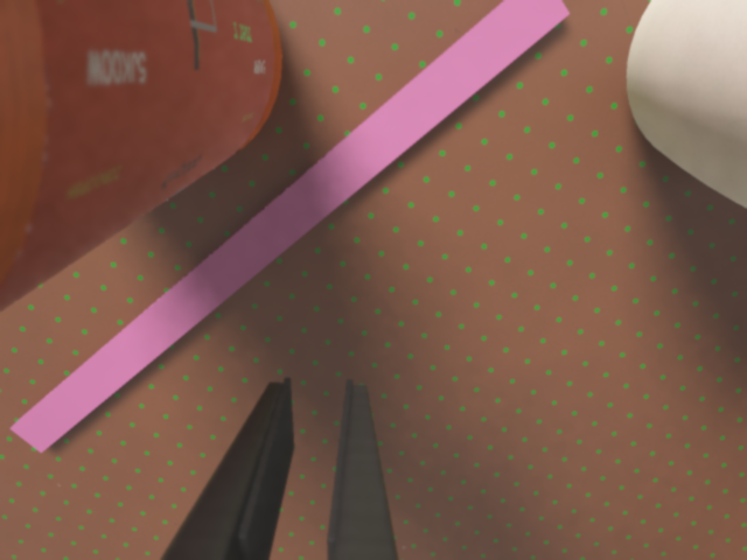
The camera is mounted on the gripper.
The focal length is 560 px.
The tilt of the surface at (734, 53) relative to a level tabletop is 87°.
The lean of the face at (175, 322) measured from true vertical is 90°.
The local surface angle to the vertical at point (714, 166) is 5°.
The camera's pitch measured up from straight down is 21°.
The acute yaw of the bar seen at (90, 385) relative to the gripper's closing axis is 41°.
